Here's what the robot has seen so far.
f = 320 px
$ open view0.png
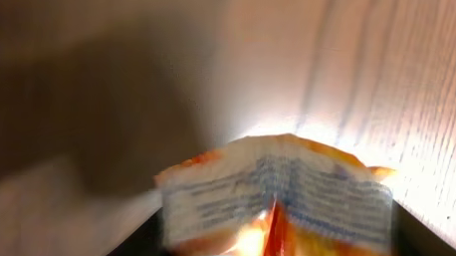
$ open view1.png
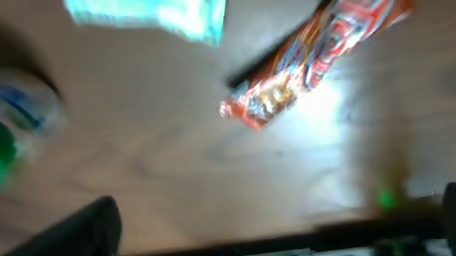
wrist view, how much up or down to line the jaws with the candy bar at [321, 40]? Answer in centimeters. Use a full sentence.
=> In the tool frame, the candy bar at [321, 40]'s up/down displacement from the approach line is 1.3 centimetres up.
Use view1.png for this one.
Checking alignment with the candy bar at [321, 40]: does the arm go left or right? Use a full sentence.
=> Horizontally, the candy bar at [321, 40] is offset from the gripper to the right.
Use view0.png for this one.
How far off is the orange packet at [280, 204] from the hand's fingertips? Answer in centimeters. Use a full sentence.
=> Measured from the fingertips, the orange packet at [280, 204] is 2.7 centimetres away.
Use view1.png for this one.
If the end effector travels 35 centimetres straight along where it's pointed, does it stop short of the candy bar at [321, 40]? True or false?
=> false
